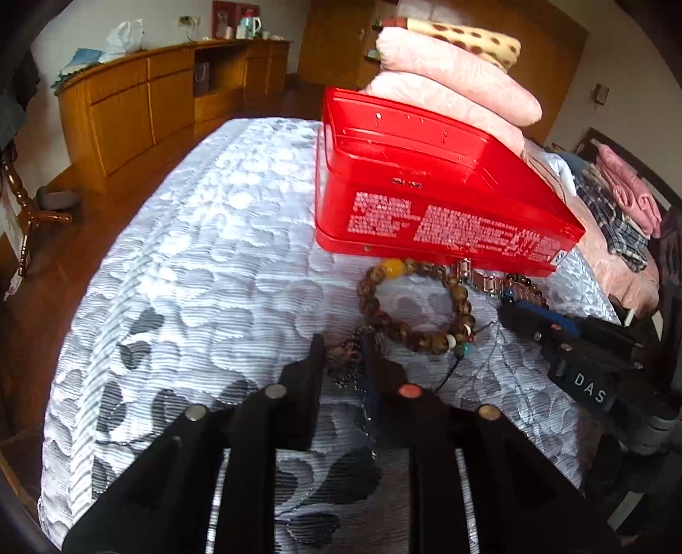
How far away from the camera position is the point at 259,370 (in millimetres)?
112

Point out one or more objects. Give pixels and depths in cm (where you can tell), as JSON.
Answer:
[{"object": "brown bead bracelet", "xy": [416, 307]}, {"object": "dark necklace", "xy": [348, 362]}, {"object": "open red box", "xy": [426, 188], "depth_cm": 13.2}, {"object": "white quilt", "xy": [192, 239], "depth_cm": 15.3}]

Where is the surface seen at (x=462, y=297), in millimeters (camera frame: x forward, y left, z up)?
(158, -78, -11)

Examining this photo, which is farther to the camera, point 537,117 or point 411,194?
point 537,117

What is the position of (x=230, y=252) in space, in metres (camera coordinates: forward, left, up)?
(0.153, 0.070, 0.017)

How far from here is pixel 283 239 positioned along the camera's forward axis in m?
0.17

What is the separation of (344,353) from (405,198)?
8.8 centimetres

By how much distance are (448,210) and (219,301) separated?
0.14 meters

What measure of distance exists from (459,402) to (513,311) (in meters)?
0.07

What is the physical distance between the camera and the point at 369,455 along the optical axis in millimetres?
96

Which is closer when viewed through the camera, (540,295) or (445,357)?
(445,357)

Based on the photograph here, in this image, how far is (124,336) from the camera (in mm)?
101

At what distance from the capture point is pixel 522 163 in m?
0.24

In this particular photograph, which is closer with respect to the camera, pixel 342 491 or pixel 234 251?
pixel 342 491

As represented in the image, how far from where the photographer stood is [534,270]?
19.8 centimetres

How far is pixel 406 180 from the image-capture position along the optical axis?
0.13 metres

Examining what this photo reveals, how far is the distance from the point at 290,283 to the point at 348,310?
0.118 ft

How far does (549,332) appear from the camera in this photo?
11.3 cm
